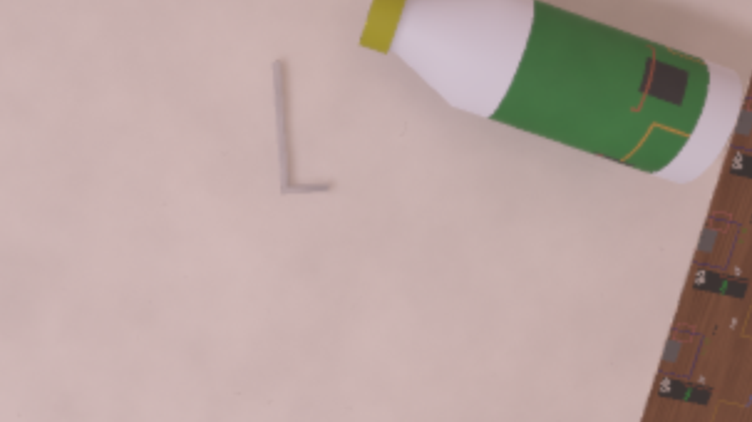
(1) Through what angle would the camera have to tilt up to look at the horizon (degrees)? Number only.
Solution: 81
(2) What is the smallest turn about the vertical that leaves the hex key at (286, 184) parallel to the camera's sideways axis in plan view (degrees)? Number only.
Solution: 88
